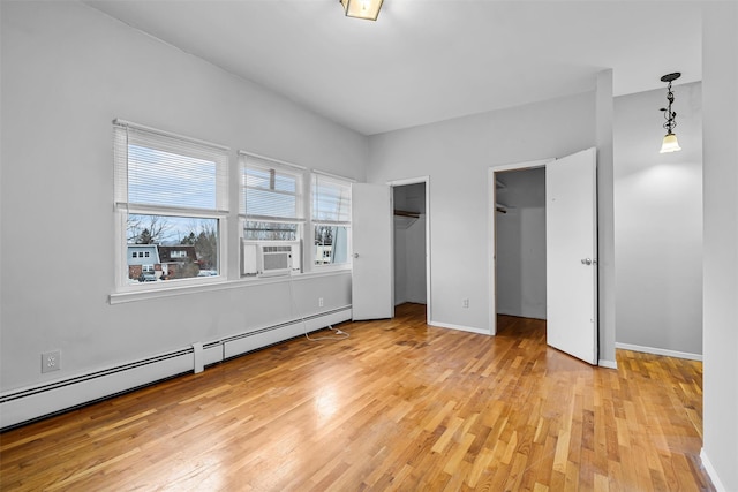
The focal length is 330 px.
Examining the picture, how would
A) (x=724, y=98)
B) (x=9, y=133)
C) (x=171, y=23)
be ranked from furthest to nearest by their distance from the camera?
(x=171, y=23) → (x=9, y=133) → (x=724, y=98)

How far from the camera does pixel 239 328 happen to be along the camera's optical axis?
346 cm

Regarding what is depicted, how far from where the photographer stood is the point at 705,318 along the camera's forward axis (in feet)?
5.81

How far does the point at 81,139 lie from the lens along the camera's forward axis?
7.84ft

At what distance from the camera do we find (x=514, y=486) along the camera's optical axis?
5.26 ft

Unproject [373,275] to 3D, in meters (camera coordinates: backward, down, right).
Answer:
(-5.06, 0.46, 0.06)

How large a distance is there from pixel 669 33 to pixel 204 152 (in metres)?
4.11

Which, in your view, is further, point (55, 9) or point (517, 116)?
point (517, 116)

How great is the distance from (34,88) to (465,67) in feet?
11.2

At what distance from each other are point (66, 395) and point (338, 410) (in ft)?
6.12

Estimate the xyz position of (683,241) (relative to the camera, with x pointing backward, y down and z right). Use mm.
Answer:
(-3436, -48, 3247)

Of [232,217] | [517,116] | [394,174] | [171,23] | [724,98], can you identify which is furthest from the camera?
[394,174]

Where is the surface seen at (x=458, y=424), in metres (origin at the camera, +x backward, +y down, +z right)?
(-2.15, 1.16, 0.58)

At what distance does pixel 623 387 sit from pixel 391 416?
6.56 feet

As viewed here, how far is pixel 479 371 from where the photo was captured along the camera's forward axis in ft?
10.0

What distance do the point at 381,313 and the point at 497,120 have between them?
3.16 metres

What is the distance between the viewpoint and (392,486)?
5.26 feet

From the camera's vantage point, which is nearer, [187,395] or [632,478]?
[632,478]

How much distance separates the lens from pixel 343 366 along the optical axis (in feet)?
10.3

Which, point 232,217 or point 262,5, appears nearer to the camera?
point 262,5

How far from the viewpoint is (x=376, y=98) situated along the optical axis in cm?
399

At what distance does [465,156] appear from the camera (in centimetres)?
454

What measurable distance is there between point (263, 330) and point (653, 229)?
436 centimetres
